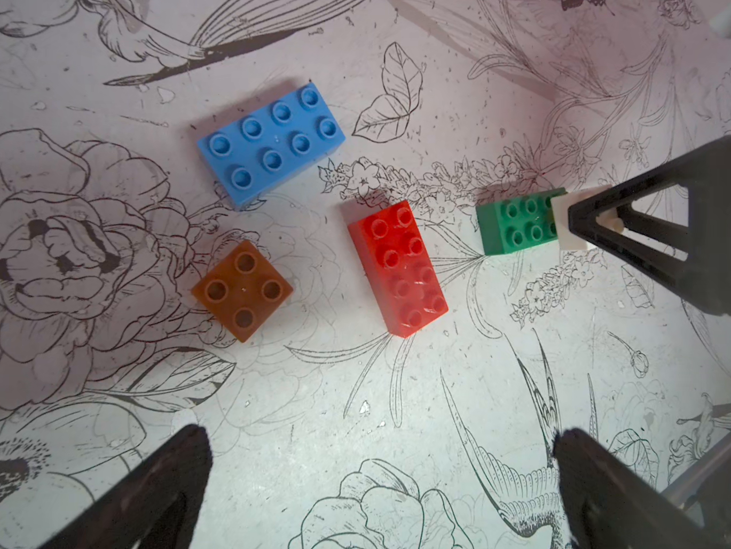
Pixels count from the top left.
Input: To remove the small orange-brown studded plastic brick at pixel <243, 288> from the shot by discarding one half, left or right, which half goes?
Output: Left.
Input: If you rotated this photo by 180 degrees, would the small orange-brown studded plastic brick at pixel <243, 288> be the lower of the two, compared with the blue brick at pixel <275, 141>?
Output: No.
